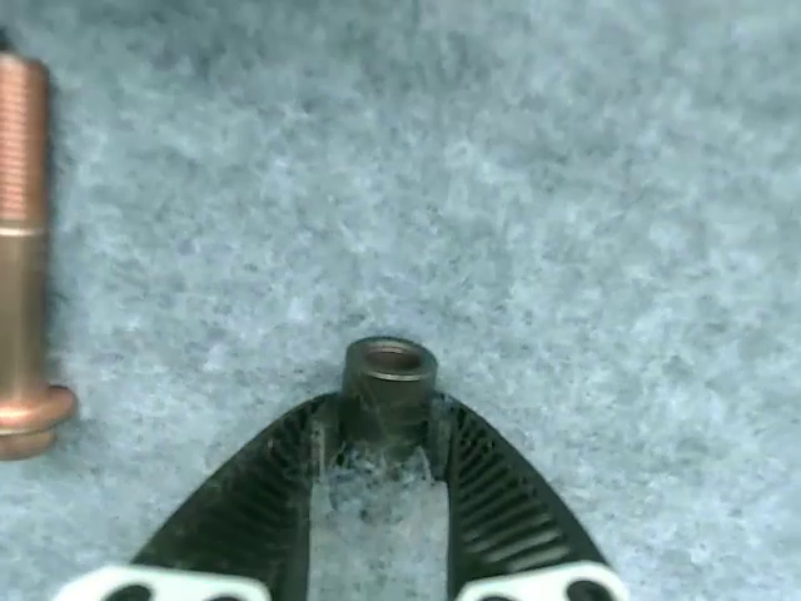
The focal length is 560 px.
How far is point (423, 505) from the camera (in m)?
0.127
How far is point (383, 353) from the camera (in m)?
0.107
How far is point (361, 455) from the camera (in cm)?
10.7
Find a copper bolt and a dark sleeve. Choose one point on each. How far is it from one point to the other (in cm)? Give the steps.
Copper bolt: at (23, 251), depth: about 10.0 cm
Dark sleeve: at (391, 366), depth: about 10.3 cm
Difference in the image plane: about 6.8 cm
Depth difference = 10.3 - 10.0 = 0.3 cm
Total distance = sqrt(difference in the image plane^2 + depth difference^2) = sqrt(6.8^2 + 0.3^2) = 6.8 cm
